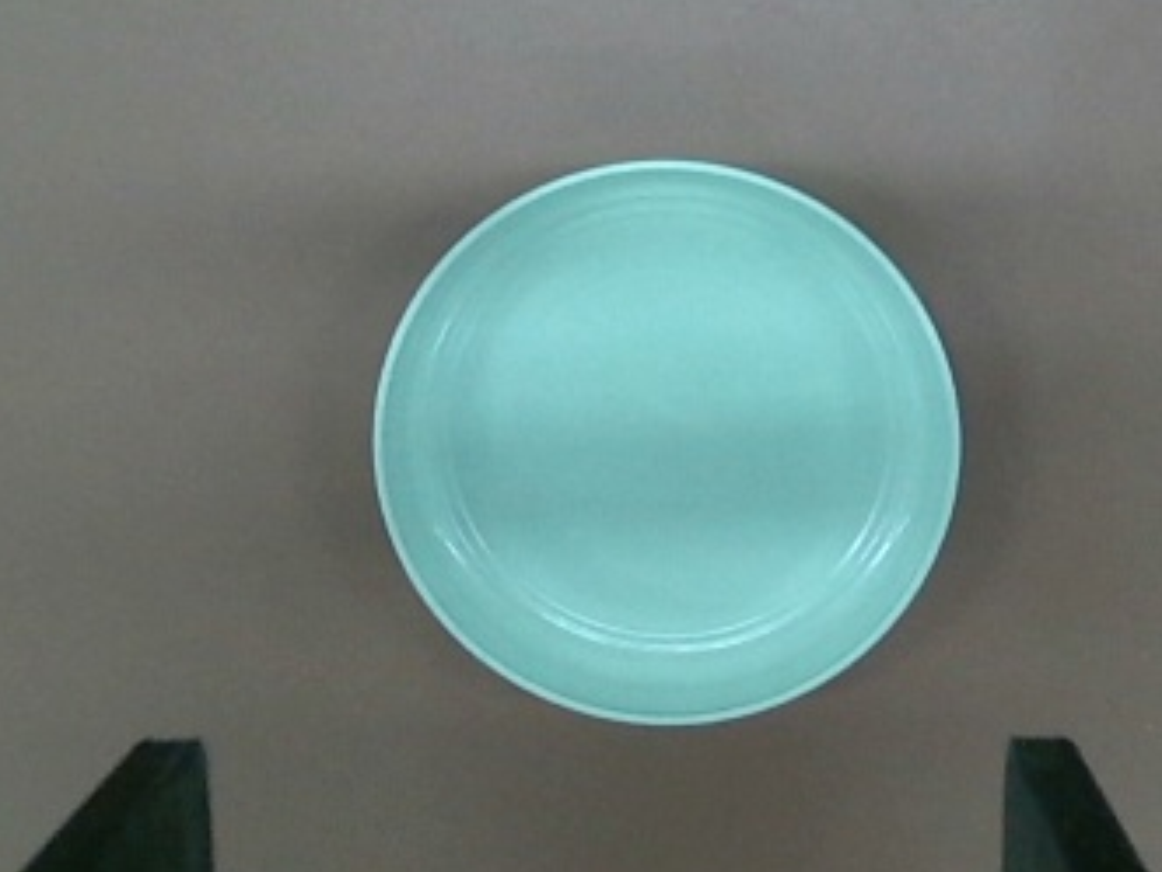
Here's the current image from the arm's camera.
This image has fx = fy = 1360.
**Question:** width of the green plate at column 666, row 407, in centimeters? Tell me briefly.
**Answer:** The true width of the green plate at column 666, row 407 is 19.8 cm.

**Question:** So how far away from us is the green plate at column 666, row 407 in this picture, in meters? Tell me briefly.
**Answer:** The range from the camera to the green plate at column 666, row 407 is 0.478 m.

